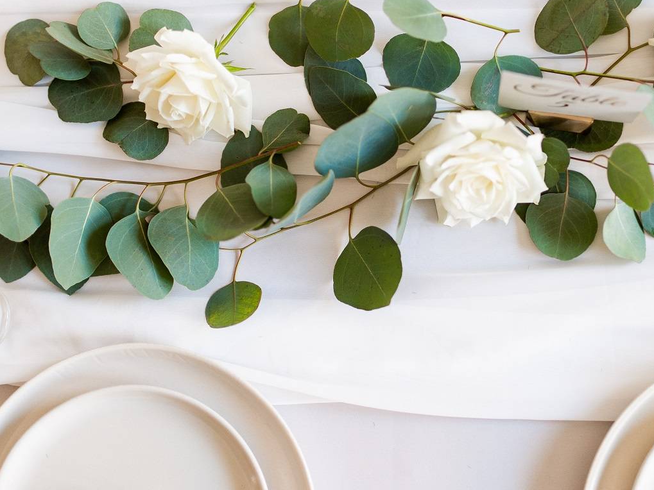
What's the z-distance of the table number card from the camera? About 53 cm from the camera.
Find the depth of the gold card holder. The gold card holder sits about 60 cm away.
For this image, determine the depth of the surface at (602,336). The surface at (602,336) sits about 64 cm away.
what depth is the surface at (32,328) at It's 65 cm away.
